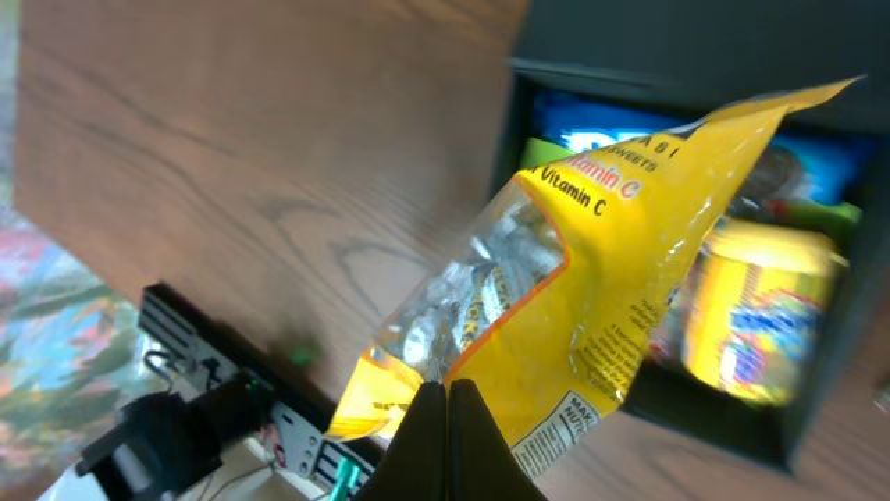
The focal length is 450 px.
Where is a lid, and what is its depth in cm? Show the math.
Position in the image: (789, 249)
Edge pixels: (768, 268), (775, 226)
Span in the image = √((775 − 768)² + (268 − 226)²) = 43 px
Physical span ≈ 2.4 cm
Depth = focal length × physical span / span in the image = 450 × 2.4 / 43 = 25.1 cm
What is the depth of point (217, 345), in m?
0.508
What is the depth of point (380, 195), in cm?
40.2
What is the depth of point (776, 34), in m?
0.227
